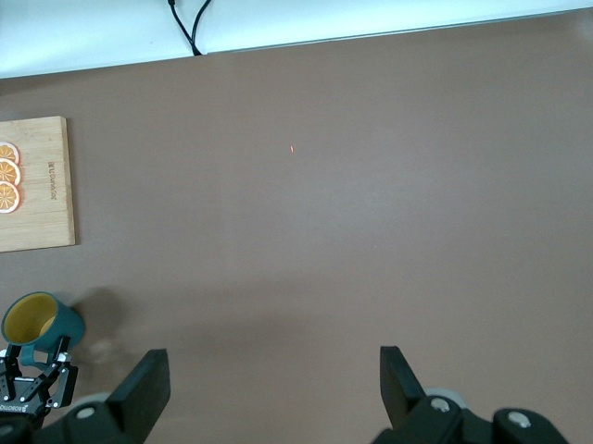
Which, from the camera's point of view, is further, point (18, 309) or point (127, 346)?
point (127, 346)

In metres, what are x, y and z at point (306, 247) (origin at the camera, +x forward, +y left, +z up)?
(0.638, -0.013, -0.043)

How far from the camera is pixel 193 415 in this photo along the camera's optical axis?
2.079ft

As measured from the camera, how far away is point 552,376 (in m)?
0.617

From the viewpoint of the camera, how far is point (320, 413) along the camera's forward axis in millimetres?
626

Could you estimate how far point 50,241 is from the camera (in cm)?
64.3

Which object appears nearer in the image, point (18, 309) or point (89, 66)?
point (18, 309)

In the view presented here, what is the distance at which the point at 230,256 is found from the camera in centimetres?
64.2

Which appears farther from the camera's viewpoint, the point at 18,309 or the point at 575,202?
the point at 575,202

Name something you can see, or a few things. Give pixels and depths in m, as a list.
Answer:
- cup (43,319): 0.600 m

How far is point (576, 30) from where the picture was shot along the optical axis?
63.5cm

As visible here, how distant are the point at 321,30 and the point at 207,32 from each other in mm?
207

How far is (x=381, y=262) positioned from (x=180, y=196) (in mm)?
379

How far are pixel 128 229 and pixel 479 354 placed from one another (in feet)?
2.175

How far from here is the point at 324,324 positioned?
0.632m

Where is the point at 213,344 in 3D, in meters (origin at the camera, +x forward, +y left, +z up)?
(0.637, 0.152, -0.216)

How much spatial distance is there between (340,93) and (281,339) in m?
0.453

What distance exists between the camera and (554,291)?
2.040ft
